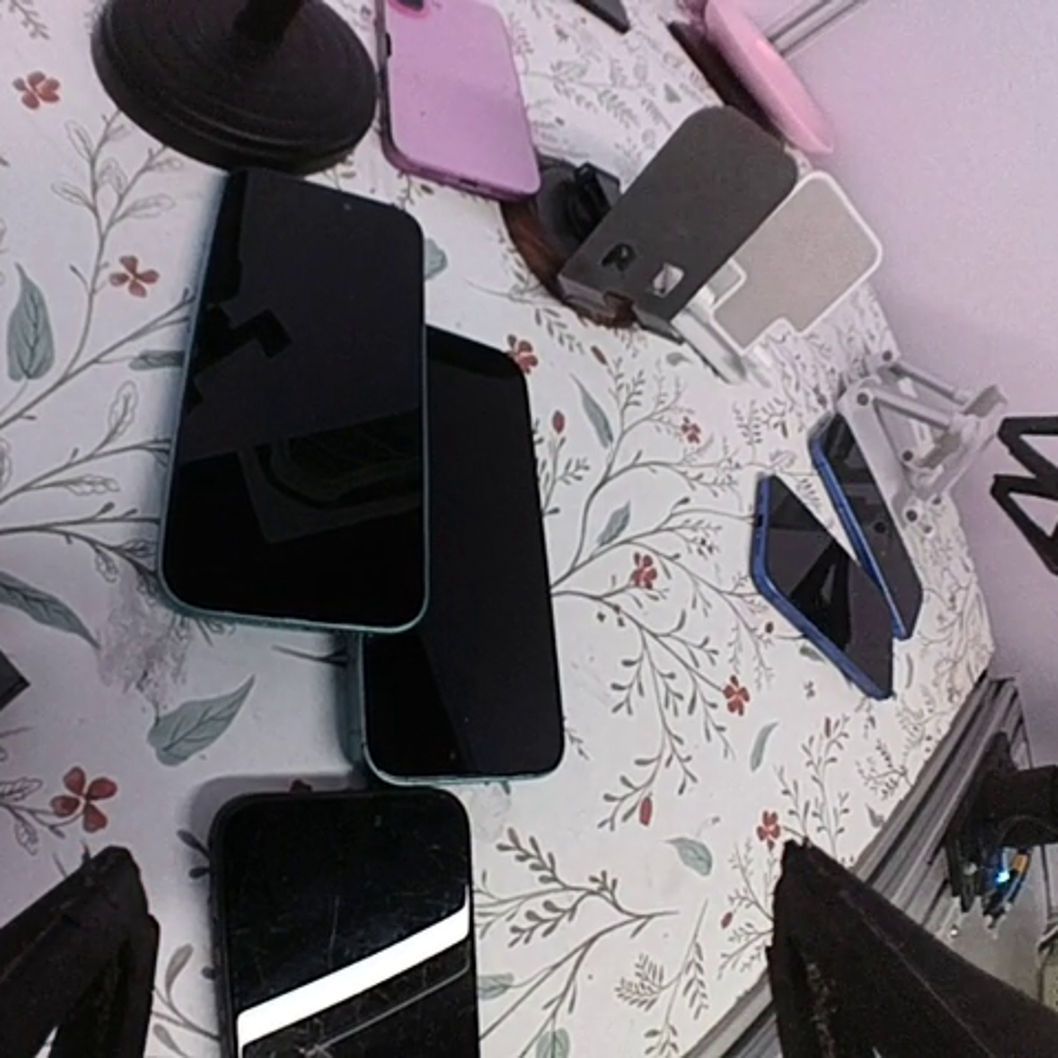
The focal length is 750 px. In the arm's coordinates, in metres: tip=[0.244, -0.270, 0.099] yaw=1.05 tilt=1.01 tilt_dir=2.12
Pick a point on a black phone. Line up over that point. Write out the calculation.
Black phone: at (340, 904)
Spot straight below the gripper: (239, 856)
Error right in the picture ≈ 0.027 m
Error up in the picture ≈ -0.012 m
Picture right, in the arm's axes = (cos(yaw), sin(yaw)) = (cos(1.05), sin(1.05)) = (0.498, 0.867)
Picture up, in the arm's axes = (-sin(yaw), cos(yaw)) = (-0.867, 0.498)
Move = error right × picture right + error up × picture up = 0.027 × (0.498, 0.867) + (-0.012) × (-0.867, 0.498) = (0.024, 0.017) m
Target = tip + move = (0.244, -0.270) + (0.024, 0.017) = (0.268, -0.253) m
Length of the move = √(0.024² + 0.017²) = 0.029 m
Lined up already (within 0.02 m)? 0.029 ≥ 0.02, so no
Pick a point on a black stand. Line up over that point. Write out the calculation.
Black stand: at (241, 82)
Spot straight below the gripper: (239, 856)
Error right in the picture ≈ -0.035 m
Error up in the picture ≈ 0.230 m
Picture right, in the arm's axes = (cos(yaw), sin(yaw)) = (cos(1.05), sin(1.05)) = (0.498, 0.867)
Picture up, in the arm's axes = (-sin(yaw), cos(yaw)) = (-0.867, 0.498)
Move = error right × picture right + error up × picture up = -0.035 × (0.498, 0.867) + 0.230 × (-0.867, 0.498) = (-0.217, 0.084) m
Target = tip + move = (0.244, -0.270) + (-0.217, 0.084) = (0.027, -0.186) m
Length of the move = √((-0.217)² + 0.084²) = 0.233 m
Lined up already (within 0.02 m)? 0.233 ≥ 0.02, so no
